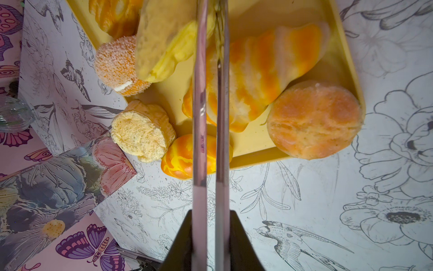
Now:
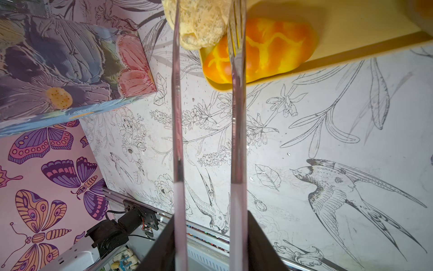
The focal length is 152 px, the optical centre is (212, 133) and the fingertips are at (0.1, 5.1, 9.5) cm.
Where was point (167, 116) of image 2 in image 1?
[151, 191]
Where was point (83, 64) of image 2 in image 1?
[68, 188]
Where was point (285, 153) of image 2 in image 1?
[245, 217]
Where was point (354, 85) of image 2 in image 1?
[271, 171]
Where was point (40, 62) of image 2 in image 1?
[33, 208]
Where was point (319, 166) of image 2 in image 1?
[272, 226]
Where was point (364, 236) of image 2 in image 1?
out of view
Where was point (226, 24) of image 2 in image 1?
[165, 146]
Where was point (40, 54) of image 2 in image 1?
[32, 201]
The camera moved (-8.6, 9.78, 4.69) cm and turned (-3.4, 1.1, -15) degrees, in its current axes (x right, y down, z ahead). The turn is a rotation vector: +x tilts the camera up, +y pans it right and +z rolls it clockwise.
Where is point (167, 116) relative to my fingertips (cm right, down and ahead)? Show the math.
Match in image 1: (151, 191)
Lens distortion: small, but non-square pixels can throw off triangulation
Estimated depth ≈ 32.4 cm
Right of the camera ≈ -9.5 cm
Down from the camera ≈ -3.2 cm
From the fingertips = (right, down, depth) - fingertips = (-9.5, -3.2, 32.4) - (0.1, 5.1, 9.5) = (-9.6, -8.3, 22.9) cm
Between the fingers? no
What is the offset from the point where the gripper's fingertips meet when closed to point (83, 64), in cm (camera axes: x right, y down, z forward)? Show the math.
Match in image 1: (68, 188)
Lens distortion: small, but non-square pixels can throw off triangulation
Estimated depth ≈ 21.7 cm
Right of the camera ≈ -18.4 cm
Down from the camera ≈ -9.2 cm
From the fingertips = (right, down, depth) - fingertips = (-18.4, -9.2, 21.7) - (0.1, 5.1, 9.5) = (-18.5, -14.3, 12.2) cm
Between the fingers? no
